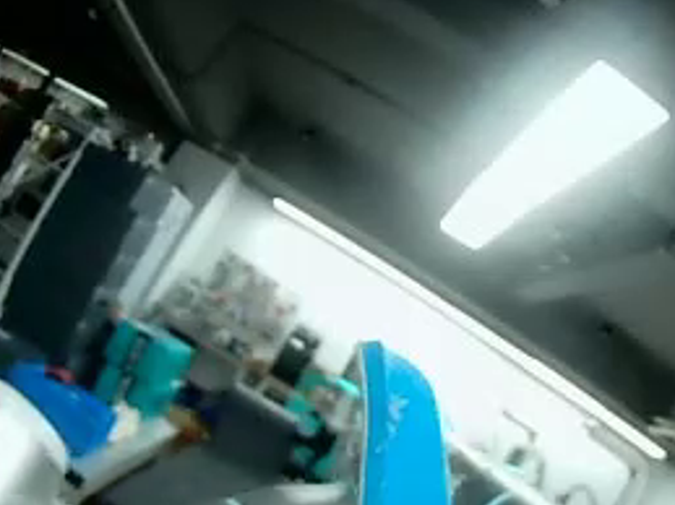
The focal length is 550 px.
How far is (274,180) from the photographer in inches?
214.59

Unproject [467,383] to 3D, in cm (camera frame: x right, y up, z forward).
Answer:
(121.7, -121.8, 494.5)

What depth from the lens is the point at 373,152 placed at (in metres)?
4.77

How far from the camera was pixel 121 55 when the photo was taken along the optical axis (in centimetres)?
506.6

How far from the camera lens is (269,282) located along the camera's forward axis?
5351 millimetres

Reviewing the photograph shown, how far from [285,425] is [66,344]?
3.429 ft

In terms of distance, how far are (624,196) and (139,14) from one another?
393.4 cm

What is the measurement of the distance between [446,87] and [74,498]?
3060 mm

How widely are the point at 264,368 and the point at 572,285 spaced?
2.75 m

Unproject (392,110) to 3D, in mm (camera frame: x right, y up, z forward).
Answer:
(379, 1075, 4037)

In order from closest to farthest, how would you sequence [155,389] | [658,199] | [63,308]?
[63,308], [155,389], [658,199]

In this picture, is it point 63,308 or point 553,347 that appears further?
point 553,347

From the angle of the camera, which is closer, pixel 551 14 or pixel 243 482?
pixel 243 482

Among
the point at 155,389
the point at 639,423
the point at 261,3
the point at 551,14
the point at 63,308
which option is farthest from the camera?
the point at 639,423

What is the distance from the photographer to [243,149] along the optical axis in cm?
556.1

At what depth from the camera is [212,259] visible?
18.107ft

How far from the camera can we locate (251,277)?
5387 mm

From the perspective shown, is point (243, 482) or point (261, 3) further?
point (261, 3)

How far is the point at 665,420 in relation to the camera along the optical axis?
4.51 meters

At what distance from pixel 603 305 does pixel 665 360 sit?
854 millimetres

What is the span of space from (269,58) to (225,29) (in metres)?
0.49

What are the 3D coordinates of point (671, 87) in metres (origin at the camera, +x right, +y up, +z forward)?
(1.499, 0.874, 2.187)

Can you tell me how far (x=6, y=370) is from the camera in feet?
4.93
